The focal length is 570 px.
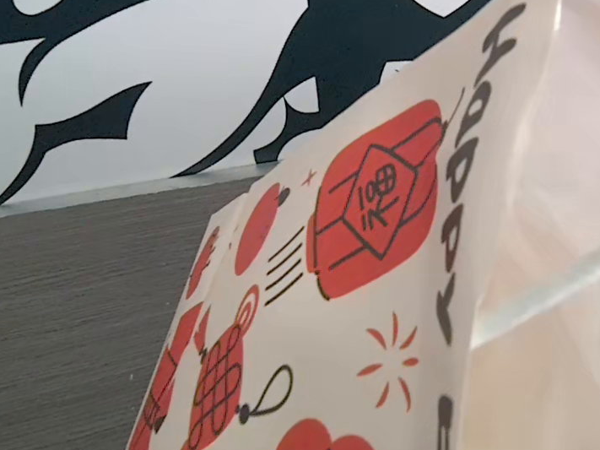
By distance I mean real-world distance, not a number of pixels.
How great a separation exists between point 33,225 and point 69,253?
0.143 feet

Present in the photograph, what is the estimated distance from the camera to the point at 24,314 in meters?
0.470

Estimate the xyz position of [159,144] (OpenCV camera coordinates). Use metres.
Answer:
(-0.113, -0.067, 0.538)

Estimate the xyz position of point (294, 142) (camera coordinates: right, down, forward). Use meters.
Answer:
(0.002, -0.074, 0.551)

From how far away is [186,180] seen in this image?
55.8 centimetres

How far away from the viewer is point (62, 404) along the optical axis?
1.398ft

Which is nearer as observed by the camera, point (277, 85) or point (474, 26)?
point (474, 26)

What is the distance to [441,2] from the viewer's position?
0.461 m

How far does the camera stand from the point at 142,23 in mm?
457

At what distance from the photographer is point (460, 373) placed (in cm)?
8.6

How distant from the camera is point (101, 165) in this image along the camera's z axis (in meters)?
0.547

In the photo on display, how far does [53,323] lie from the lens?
1.517 ft

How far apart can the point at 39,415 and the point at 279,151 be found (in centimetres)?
27.0

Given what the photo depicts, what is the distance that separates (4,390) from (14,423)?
2.5 cm

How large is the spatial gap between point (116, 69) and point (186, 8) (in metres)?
0.075

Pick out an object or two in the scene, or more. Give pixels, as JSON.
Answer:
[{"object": "tall paper bag", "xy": [397, 290]}]
